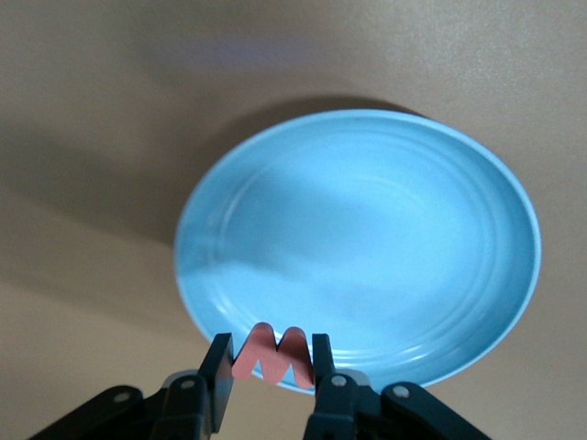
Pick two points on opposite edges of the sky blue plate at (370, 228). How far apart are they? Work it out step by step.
Physical size ~ 18.8 cm
Edges: (191, 195), (532, 291)
Apparent size = sqrt((532 - 191)**2 + (291 - 195)**2) = 354 px
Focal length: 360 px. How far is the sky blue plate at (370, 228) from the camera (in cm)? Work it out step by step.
Distance from the camera = focal length * physical size / apparent size = 360 * 18.8 / 354 = 19.1 cm
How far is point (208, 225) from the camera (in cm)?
20.0
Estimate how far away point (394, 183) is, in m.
0.188
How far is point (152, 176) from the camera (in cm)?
20.2
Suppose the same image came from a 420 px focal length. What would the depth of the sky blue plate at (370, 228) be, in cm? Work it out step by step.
Distance from the camera = focal length * physical size / apparent size = 420 * 18.8 / 354 = 22.3 cm
